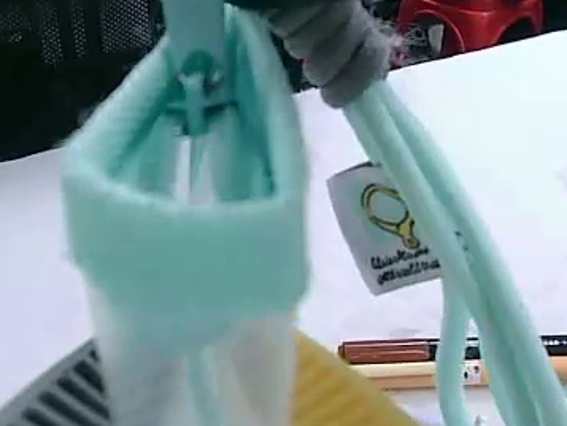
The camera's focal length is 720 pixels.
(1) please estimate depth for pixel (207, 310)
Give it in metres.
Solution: 0.116 metres.
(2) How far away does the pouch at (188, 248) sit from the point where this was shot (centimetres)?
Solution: Its depth is about 11.2 centimetres.
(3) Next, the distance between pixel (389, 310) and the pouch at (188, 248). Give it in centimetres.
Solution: approx 28.5 centimetres
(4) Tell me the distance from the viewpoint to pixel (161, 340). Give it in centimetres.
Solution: Around 11.9 centimetres.
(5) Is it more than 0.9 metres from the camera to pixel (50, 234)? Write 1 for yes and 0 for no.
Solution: 0
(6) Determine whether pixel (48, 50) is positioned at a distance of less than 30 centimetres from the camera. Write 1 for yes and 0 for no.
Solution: 0
